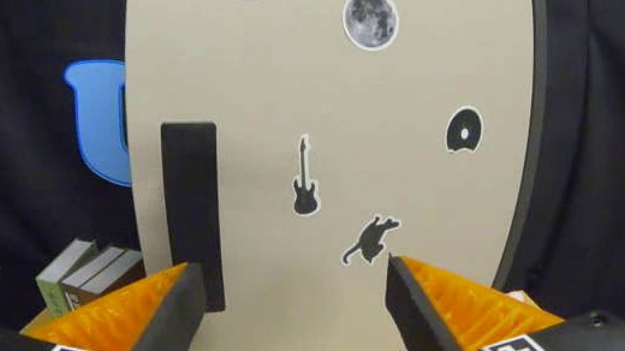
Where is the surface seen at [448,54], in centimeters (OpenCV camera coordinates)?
(10.5, -10.1, 27.3)

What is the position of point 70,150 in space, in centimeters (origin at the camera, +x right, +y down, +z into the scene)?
(-51.4, -3.7, 73.0)

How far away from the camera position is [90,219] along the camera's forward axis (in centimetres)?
78.0

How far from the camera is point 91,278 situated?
0.505 m

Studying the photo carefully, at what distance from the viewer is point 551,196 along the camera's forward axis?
1.103 metres

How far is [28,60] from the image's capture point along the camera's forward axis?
650mm

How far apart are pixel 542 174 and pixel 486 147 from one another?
3.111 ft

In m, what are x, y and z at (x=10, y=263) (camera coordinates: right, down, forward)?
(-0.756, 0.313, 0.776)

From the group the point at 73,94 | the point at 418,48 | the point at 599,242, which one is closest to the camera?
the point at 418,48

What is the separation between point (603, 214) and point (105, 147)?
133.9 centimetres

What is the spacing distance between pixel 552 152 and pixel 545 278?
0.525 metres

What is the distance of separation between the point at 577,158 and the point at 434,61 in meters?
1.069

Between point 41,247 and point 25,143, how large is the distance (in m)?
0.302

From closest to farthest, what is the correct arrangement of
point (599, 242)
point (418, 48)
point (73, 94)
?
point (418, 48)
point (73, 94)
point (599, 242)

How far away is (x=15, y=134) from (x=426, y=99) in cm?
83.9

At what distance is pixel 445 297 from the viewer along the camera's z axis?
4.67 inches

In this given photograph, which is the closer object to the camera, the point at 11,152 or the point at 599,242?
the point at 11,152

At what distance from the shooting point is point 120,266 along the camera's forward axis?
551 millimetres

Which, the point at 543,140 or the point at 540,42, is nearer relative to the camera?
the point at 540,42

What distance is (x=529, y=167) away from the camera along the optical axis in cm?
33.7

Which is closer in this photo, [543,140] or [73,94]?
[73,94]

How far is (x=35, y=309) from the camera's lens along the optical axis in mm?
819

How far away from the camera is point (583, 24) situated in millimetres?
898
